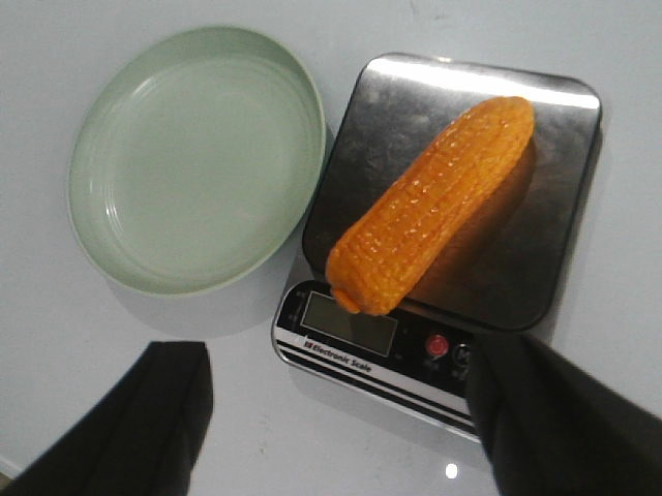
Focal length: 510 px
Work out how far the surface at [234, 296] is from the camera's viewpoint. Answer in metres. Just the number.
0.339
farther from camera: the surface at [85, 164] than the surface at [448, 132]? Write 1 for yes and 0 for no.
1
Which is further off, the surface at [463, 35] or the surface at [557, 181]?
surface at [463, 35]
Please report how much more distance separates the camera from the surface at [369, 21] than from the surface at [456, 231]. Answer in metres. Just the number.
0.112
